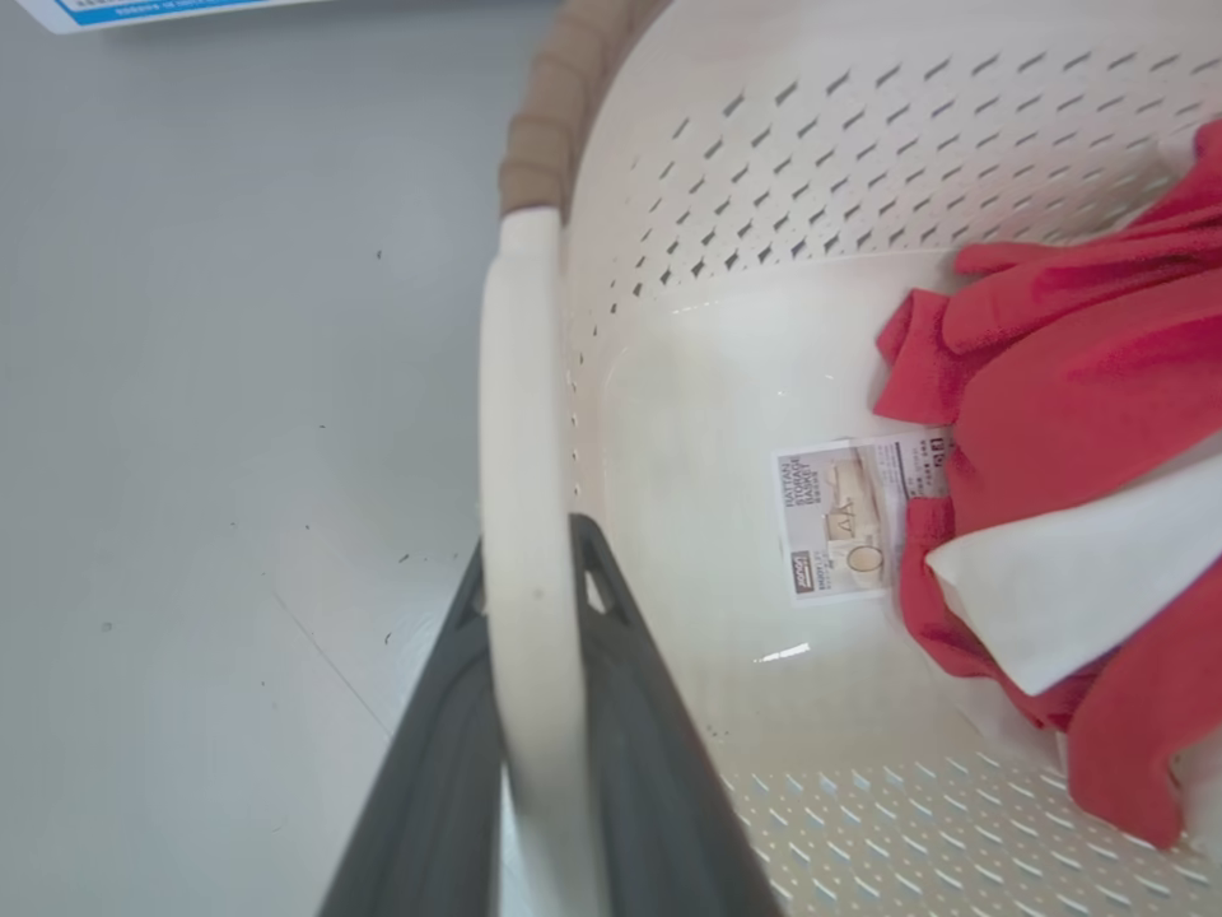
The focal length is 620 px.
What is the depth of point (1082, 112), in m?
0.155
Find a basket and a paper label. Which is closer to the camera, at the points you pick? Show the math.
Basket: at (774, 148), depth ≈ 15.9 cm
Paper label: at (853, 479), depth ≈ 22.8 cm
Depths: 15.9 < 22.8
Closer to the camera: basket
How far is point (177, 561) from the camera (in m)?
0.223
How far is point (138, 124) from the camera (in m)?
0.226
